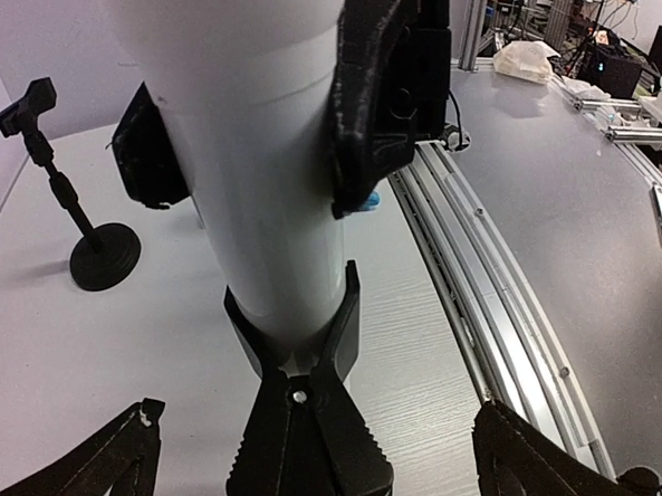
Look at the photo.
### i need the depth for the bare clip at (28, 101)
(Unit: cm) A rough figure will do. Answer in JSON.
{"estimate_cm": 27}

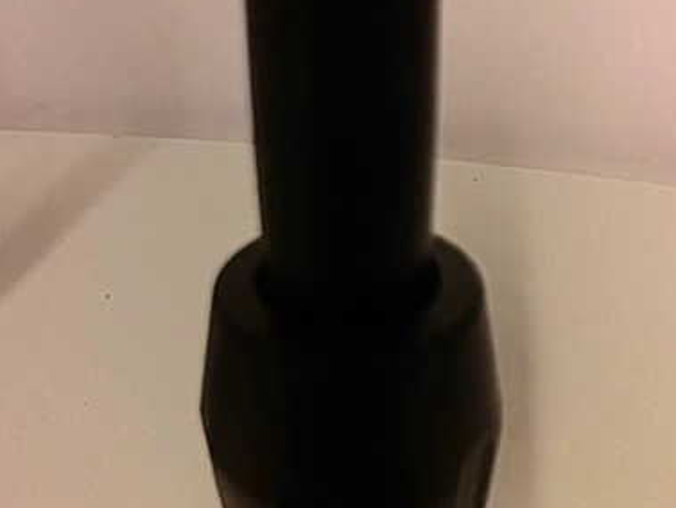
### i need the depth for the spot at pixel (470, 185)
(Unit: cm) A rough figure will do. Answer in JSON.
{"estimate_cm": 38}

